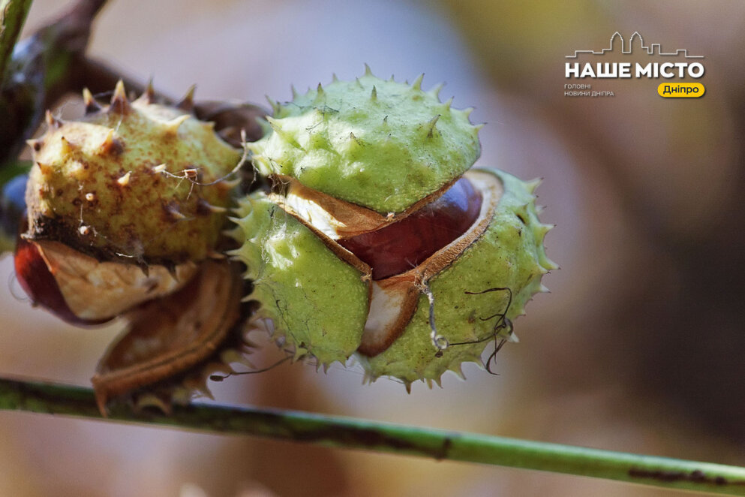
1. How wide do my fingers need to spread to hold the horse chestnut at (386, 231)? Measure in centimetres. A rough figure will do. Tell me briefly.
The real-world width of the horse chestnut at (386, 231) is close to 5 centimetres.
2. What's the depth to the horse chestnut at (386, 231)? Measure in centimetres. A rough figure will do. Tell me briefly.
Along the camera's viewing axis, the horse chestnut at (386, 231) is 16 centimetres out.
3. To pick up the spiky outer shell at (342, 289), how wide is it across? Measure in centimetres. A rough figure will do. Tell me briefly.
The real width of the spiky outer shell at (342, 289) is roughly 5 centimetres.
